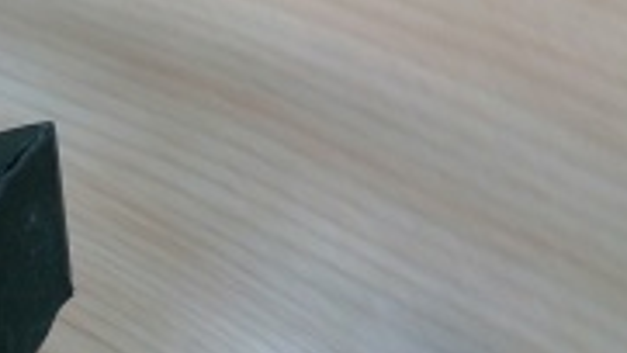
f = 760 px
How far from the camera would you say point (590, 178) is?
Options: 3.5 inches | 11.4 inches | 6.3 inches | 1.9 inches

6.3 inches

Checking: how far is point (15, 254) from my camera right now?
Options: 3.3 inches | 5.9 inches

3.3 inches

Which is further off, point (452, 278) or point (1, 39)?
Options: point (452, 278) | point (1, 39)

point (1, 39)

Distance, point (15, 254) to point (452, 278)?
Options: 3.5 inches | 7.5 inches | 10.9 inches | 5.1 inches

3.5 inches

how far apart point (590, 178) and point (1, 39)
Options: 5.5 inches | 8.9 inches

5.5 inches

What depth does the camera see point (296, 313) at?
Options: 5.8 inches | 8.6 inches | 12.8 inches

5.8 inches

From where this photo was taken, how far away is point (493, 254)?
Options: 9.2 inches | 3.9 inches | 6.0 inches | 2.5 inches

6.0 inches

